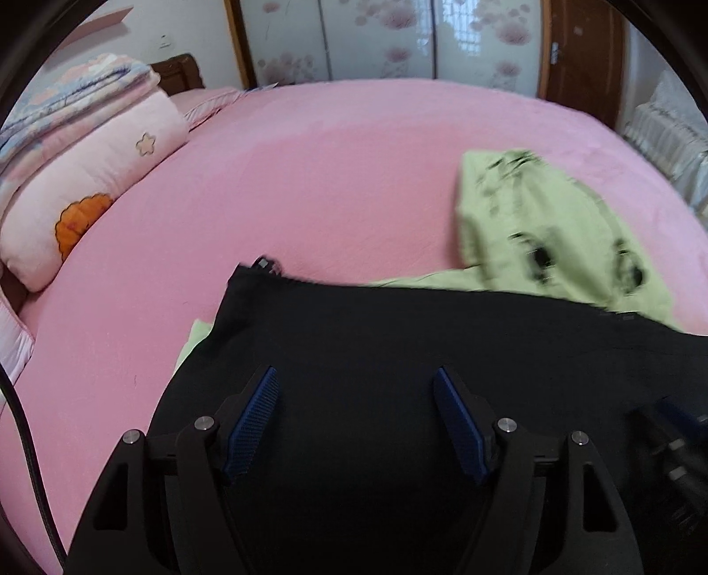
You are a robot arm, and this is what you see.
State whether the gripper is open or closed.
The gripper is open, with its fingers apart.
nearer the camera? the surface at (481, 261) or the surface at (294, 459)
surface at (294, 459)
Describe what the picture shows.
A gripper with blue pads is in front of black fabric and a pale green cloth item on a pink-covered bed, with pillows and folded bedding to the left and floral sliding doors behind.
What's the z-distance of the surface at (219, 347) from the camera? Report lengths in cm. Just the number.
13.1
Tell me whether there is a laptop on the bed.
No, there's no laptop.
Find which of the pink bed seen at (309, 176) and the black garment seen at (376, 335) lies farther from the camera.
pink bed
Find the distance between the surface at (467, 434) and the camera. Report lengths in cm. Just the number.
7.0
